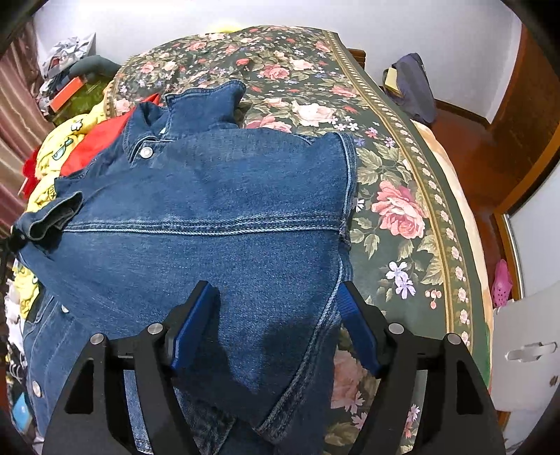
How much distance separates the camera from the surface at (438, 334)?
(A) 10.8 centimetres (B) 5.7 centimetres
A
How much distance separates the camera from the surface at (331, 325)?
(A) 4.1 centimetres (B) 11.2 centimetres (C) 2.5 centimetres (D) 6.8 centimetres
B
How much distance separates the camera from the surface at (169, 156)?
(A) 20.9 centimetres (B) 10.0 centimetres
A
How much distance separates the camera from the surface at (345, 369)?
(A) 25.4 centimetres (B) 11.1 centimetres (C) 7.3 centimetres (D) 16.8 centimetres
B
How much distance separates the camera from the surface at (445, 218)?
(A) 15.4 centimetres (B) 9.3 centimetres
A
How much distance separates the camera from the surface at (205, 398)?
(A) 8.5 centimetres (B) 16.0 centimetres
A
